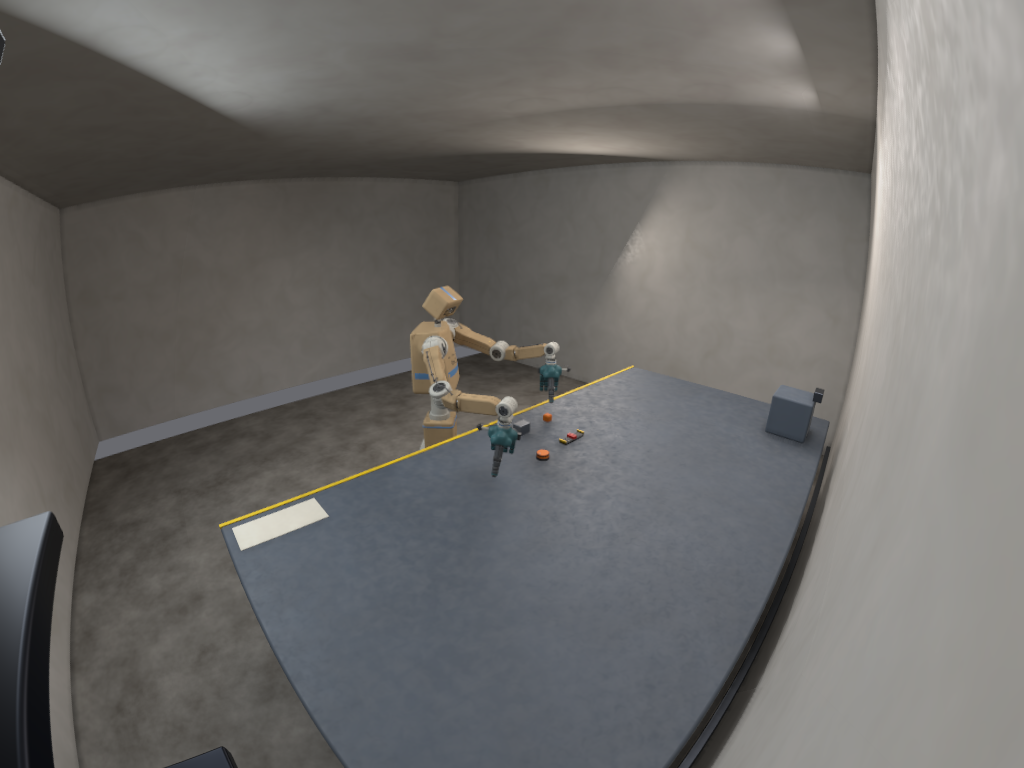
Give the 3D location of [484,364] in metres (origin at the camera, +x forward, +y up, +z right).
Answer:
(6.485, 0.295, -0.416)

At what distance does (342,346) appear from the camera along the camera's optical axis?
590.5cm

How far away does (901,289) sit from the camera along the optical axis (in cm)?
68.9

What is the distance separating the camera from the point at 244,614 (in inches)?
74.49

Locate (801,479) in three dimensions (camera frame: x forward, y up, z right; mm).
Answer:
(1795, -484, 1466)

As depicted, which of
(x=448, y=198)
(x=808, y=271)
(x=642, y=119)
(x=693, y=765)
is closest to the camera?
(x=693, y=765)

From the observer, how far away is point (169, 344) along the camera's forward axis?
408.0 centimetres

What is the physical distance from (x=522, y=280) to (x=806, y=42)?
16.942 feet

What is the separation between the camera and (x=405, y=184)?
590.8 cm

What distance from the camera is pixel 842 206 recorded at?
2939mm

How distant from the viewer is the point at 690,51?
1433 millimetres

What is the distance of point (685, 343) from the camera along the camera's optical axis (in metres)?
4.56

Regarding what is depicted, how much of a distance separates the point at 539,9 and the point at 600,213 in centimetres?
387.5

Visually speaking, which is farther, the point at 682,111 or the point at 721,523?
the point at 682,111

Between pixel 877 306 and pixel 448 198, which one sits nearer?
pixel 877 306

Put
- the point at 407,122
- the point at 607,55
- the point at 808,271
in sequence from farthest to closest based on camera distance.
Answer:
the point at 808,271, the point at 407,122, the point at 607,55

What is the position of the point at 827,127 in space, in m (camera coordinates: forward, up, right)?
(1.930, 1.694, 2.083)

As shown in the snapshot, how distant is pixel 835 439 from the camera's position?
292.7cm

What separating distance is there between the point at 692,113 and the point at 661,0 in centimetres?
154.4

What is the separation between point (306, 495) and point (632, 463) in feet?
5.06

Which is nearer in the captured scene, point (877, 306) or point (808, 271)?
point (877, 306)

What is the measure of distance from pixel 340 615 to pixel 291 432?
3.56 m

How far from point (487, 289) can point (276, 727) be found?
20.434 ft
